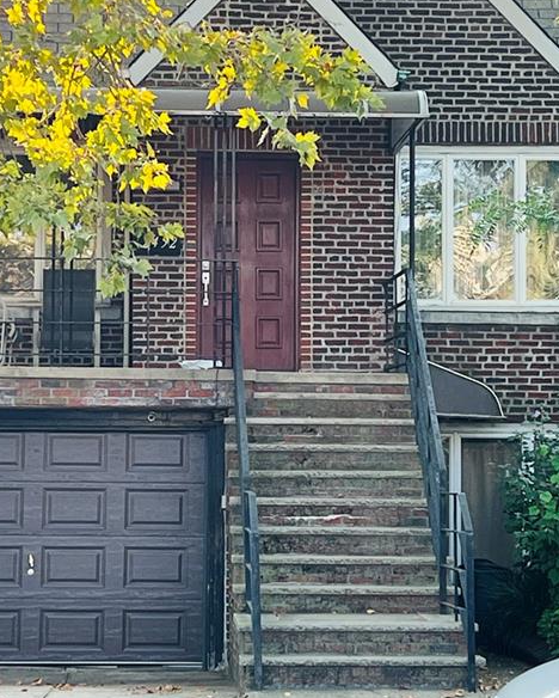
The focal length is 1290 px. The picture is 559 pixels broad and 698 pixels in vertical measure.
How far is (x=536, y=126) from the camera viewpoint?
1343cm

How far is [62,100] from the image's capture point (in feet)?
32.2

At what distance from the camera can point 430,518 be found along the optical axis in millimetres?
10591

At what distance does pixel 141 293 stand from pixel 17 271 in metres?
1.31

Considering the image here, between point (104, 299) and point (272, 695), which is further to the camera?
point (104, 299)

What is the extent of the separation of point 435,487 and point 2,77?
4.60 m

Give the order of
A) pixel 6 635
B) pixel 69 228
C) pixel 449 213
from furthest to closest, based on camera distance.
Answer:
pixel 449 213
pixel 6 635
pixel 69 228

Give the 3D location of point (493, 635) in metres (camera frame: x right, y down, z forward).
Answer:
(1.95, 2.61, 11.78)

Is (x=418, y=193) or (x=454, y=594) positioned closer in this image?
(x=454, y=594)

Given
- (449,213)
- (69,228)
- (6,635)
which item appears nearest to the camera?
(69,228)

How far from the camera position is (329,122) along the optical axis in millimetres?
13116

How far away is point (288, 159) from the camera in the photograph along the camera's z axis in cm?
1346

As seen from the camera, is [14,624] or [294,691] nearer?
[294,691]

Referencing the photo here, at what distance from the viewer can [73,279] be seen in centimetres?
1300

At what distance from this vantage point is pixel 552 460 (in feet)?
36.4

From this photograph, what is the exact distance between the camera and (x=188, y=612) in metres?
11.6

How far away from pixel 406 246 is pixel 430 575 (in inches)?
172

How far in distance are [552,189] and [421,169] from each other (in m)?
1.39

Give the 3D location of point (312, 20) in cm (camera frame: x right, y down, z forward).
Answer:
(32, -318, 1246)

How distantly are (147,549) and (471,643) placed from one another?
11.2 feet

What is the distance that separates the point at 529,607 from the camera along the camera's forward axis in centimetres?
1178

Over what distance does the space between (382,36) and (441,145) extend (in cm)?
130

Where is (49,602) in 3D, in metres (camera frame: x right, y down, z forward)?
(-2.07, 2.28, 11.55)
